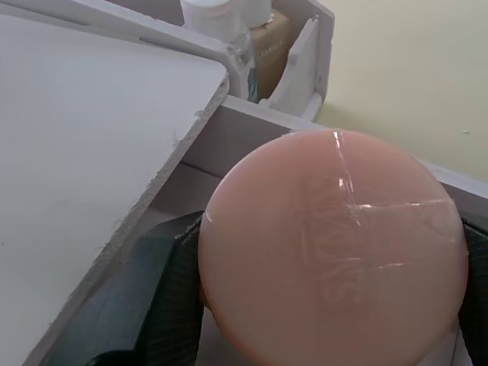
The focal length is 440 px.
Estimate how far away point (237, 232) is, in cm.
8.8
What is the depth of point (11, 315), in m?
0.08
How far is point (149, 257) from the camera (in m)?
0.08
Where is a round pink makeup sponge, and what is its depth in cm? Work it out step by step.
Pixel: (334, 254)
Edge pixels: (237, 164), (425, 353)
Apparent span = sqrt((425 - 237)^2 + (353 - 164)^2) = 267 px
True span: about 5.4 cm
Distance from the camera = focal length * true span / apparent span = 440 * 5.4 / 267 = 8.9 cm
